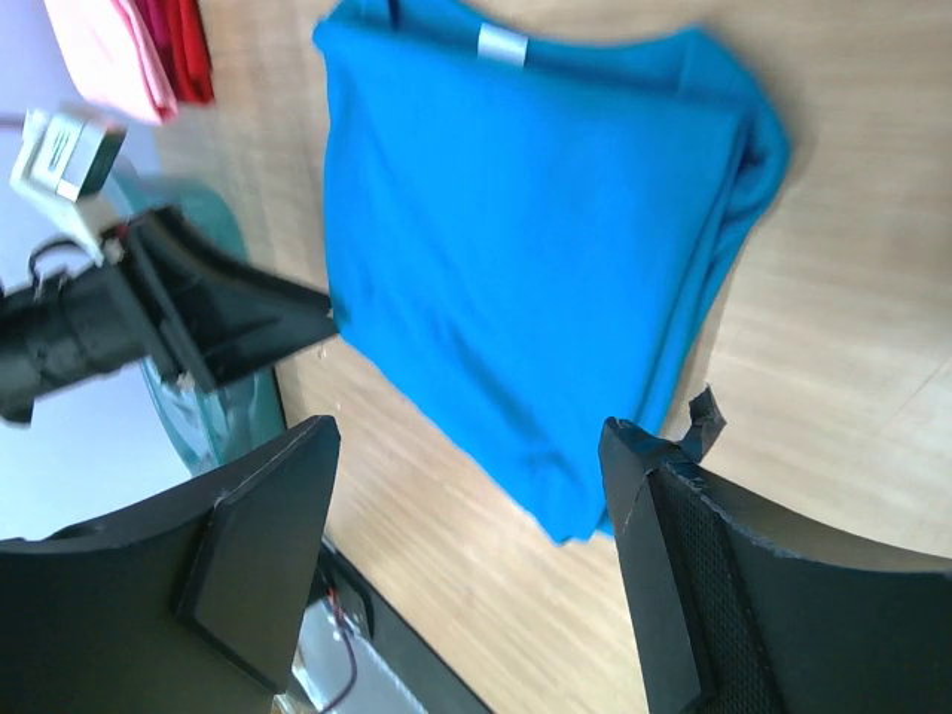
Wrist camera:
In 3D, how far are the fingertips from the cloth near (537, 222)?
111 millimetres.
